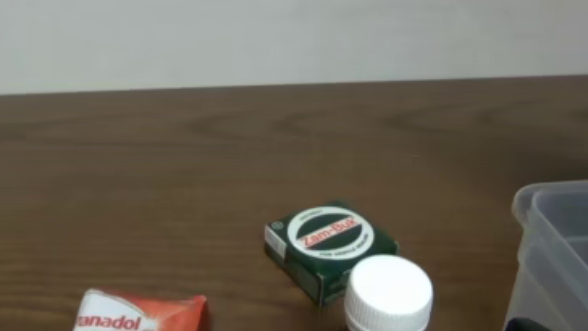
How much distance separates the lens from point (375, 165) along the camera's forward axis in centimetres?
47.7

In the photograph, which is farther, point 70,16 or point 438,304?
point 70,16

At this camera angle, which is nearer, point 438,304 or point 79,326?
point 79,326

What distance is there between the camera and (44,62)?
59.3 centimetres

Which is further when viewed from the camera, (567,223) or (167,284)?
(167,284)

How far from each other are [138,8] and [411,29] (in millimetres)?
307

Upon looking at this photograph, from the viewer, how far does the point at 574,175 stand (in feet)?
1.54

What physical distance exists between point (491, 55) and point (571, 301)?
1.511 feet

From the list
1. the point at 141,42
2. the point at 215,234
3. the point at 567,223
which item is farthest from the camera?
the point at 141,42

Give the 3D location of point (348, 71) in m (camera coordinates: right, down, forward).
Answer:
(0.061, -0.110, 0.625)

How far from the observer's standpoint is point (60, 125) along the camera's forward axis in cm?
53.6

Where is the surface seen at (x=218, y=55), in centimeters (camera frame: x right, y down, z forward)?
(-8.9, -12.8, 60.4)

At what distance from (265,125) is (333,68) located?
13.2cm

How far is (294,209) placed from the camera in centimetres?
41.9

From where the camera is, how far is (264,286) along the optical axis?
0.34 m

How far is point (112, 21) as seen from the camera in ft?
1.89

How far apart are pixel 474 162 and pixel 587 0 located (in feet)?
0.87

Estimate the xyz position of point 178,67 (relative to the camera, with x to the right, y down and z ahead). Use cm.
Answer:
(-13.7, -11.6, 60.8)

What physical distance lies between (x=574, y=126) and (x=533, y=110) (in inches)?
1.68

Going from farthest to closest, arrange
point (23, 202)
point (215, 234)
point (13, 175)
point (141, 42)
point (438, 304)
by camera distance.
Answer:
point (141, 42) > point (13, 175) > point (23, 202) > point (215, 234) > point (438, 304)

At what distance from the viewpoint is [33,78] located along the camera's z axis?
0.60 m

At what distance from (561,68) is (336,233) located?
0.43 m

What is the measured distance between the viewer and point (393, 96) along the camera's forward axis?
60.4 centimetres
